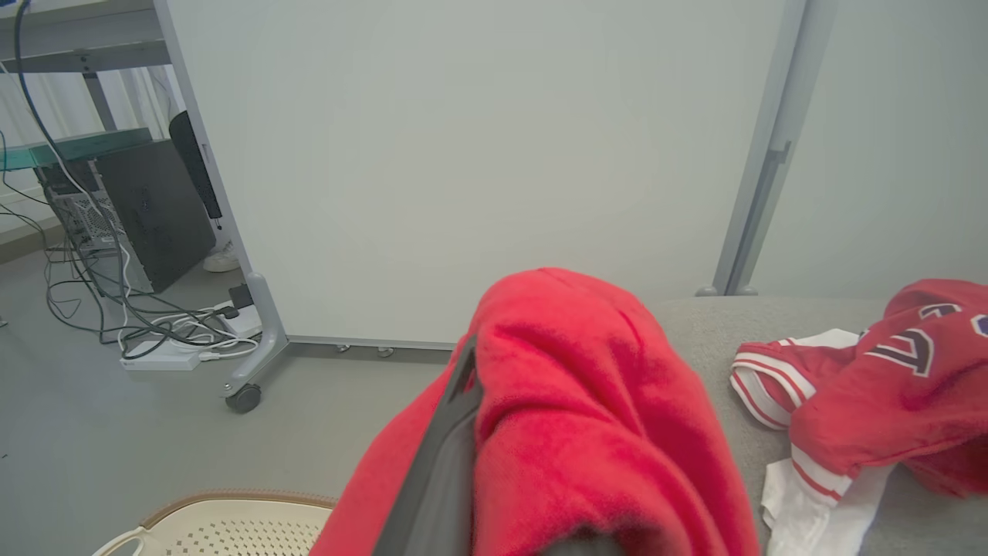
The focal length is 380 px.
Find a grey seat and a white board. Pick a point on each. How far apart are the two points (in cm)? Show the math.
Grey seat: pixel (746, 321), depth ≈ 38.5 cm
White board: pixel (461, 144), depth ≈ 64.4 cm
Offset across the image ≈ 41.2 cm
Depth offset = 64.4 - 38.5 = 25.9 cm
Straight-line distance = sqrt(offset across the image^2 + depth offset^2) = sqrt(41.2^2 + 25.9^2) = 48.7 cm
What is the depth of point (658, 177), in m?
0.639
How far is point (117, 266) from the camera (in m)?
1.206
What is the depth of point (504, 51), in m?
0.571
